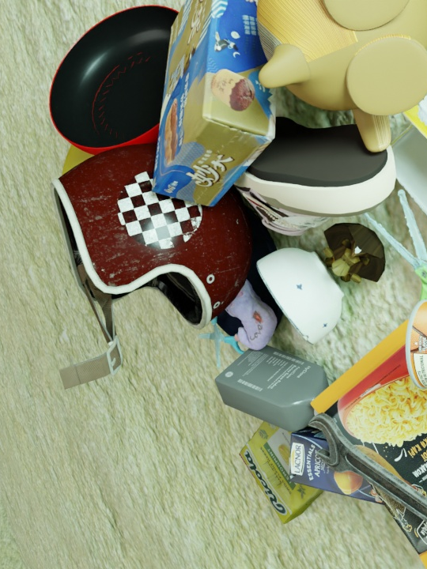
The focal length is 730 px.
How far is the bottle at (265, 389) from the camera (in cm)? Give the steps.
Opposite edges: (219, 373), (314, 414)
True span ≈ 12.6 cm
Span in pixels = √((314 − 219)² + (414 − 373)²) = 103 px
Depth = focal length × true span ÷ span in pixels = 730 × 12.6 ÷ 103 = 89.3 cm
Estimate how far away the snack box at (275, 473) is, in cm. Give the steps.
Opposite edges: (256, 430), (305, 509)
True span ≈ 12.3 cm
Span in pixels = √((305 − 256)² + (509 − 430)²) = 93 px
Depth = focal length × true span ÷ span in pixels = 730 × 12.3 ÷ 93 = 96.5 cm
